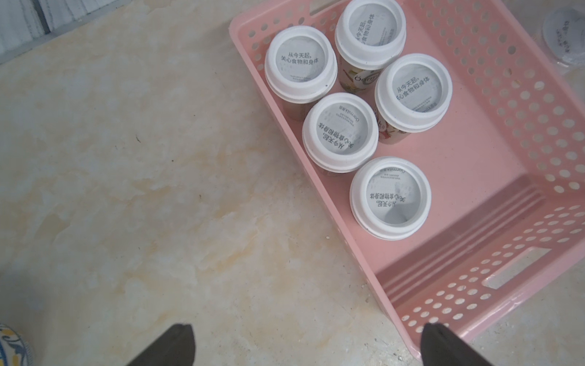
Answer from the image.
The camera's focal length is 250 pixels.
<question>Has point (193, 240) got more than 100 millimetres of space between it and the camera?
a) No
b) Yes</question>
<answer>b) Yes</answer>
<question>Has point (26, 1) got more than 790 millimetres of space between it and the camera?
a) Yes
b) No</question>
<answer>b) No</answer>
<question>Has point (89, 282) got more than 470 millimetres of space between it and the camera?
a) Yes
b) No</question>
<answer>b) No</answer>
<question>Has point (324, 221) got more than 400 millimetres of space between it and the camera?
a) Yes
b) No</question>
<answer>b) No</answer>
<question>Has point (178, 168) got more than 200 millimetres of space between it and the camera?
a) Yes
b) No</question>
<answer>a) Yes</answer>
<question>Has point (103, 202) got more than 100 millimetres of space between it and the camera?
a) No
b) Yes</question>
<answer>b) Yes</answer>
